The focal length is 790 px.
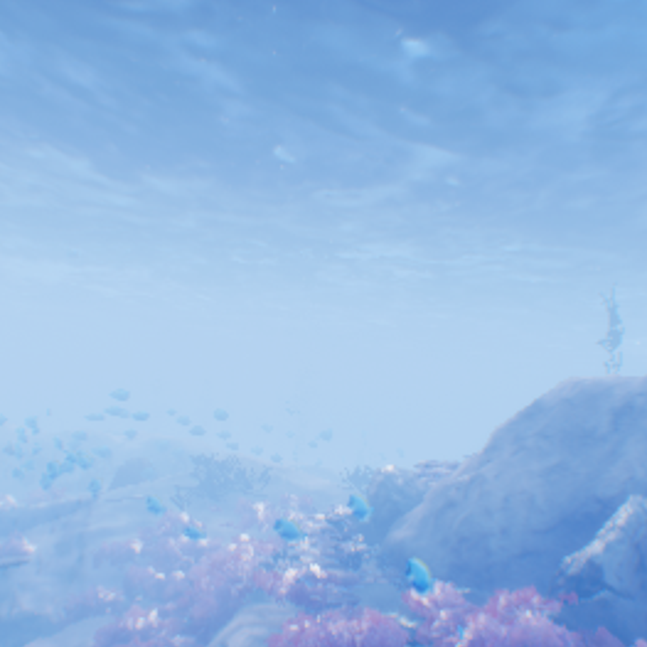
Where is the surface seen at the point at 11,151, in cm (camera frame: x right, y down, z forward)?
(-1046, -559, 2643)

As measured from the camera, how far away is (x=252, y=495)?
84.7 feet

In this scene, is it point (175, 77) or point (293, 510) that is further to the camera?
point (293, 510)

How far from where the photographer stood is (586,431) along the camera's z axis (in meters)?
14.8

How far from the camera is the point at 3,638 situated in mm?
17605

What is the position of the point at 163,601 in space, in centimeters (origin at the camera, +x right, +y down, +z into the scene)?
(-393, 685, 1850)

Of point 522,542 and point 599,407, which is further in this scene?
point 599,407

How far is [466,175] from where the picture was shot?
25041 mm

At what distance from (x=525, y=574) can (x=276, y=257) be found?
29.3m

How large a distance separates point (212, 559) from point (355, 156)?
41.1 feet

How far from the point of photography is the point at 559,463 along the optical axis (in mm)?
14602

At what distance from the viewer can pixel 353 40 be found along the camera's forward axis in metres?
16.7

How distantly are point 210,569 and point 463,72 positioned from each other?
1216 centimetres

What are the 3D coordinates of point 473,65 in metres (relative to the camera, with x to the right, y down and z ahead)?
(3.12, -5.35, 17.41)

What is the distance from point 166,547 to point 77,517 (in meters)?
5.18

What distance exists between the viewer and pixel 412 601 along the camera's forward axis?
12175 mm

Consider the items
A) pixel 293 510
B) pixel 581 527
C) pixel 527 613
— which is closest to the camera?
pixel 527 613

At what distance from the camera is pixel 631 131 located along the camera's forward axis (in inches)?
803

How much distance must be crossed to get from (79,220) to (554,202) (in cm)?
2106

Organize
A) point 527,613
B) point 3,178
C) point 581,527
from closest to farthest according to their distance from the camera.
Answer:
point 527,613 < point 581,527 < point 3,178

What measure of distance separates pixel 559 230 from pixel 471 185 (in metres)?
6.39

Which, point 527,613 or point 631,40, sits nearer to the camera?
point 527,613

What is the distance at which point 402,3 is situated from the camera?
1514 cm
